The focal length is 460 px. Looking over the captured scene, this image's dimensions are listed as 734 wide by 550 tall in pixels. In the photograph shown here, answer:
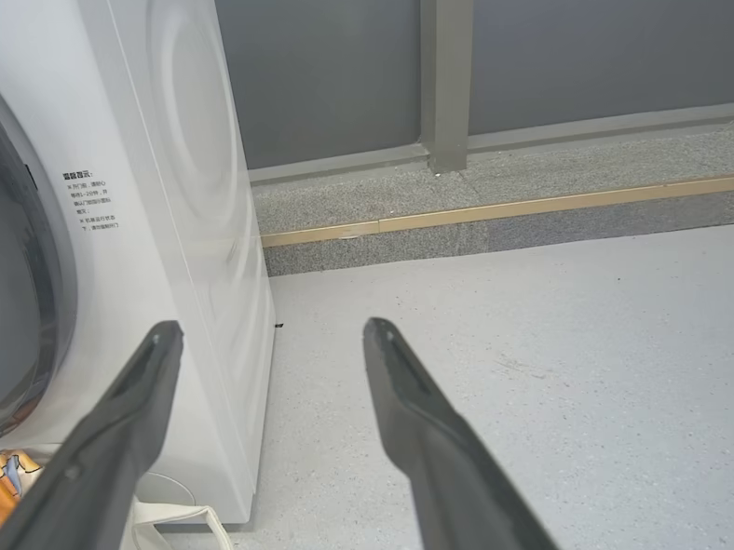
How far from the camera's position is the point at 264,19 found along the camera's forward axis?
1.084 metres

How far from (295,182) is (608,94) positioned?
0.814 meters

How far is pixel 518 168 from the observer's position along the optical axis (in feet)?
4.025

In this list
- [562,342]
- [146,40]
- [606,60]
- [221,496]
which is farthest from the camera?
[606,60]

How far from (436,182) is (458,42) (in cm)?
32.3

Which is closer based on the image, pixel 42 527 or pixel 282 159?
pixel 42 527

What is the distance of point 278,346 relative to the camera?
879mm

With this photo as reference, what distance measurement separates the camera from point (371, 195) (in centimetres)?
116.6

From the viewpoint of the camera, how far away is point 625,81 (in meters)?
1.231

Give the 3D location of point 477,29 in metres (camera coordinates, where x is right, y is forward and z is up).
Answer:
(0.259, 1.136, 0.586)

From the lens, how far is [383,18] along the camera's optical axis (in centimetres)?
113.2

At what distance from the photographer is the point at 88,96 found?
27.8cm

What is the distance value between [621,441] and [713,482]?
0.337 ft

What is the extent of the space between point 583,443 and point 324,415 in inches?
14.30

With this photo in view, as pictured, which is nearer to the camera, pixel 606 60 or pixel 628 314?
pixel 628 314

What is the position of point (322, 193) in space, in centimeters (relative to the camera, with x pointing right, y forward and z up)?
(-11.6, 119.7, 21.5)

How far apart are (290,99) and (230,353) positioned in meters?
0.874

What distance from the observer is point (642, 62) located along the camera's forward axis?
3.977ft

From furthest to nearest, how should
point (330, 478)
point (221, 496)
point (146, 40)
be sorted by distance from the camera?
point (330, 478) > point (221, 496) > point (146, 40)

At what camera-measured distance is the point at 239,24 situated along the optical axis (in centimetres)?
108.0

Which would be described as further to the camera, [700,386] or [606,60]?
[606,60]

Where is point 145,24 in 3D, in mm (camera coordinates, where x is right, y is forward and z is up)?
(-182, 346, 210)

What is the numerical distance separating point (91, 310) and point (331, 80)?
3.269 feet
